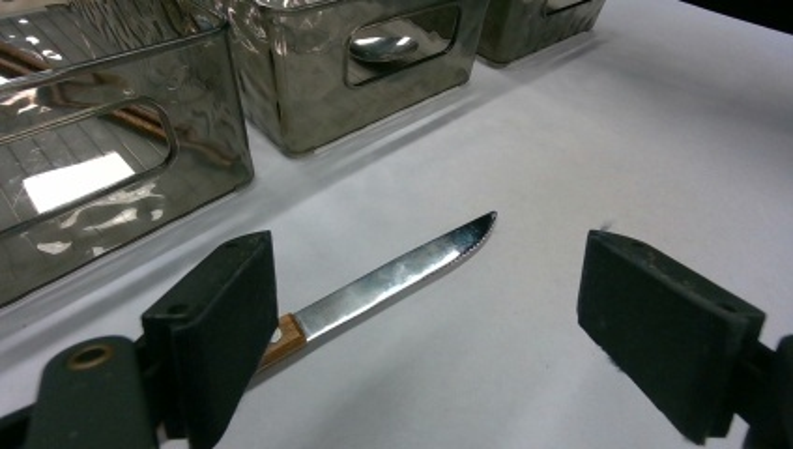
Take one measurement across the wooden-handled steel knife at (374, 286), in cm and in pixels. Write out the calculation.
Physical span ≈ 1.3 cm
Edge pixels: (368, 274), (383, 302)
Span in pixels = √((383 − 368)² + (302 − 274)²) = 32 px
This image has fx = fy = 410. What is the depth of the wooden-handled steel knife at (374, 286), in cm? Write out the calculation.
Distance = focal length × physical span ÷ span in pixels = 410 × 1.3 ÷ 32 = 16.7 cm
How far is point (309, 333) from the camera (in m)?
0.15
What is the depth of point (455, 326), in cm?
16.0
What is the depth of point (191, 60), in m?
0.14
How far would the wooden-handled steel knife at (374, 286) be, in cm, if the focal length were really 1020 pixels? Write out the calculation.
Distance = focal length × physical span ÷ span in pixels = 1020 × 1.3 ÷ 32 = 41.4 cm
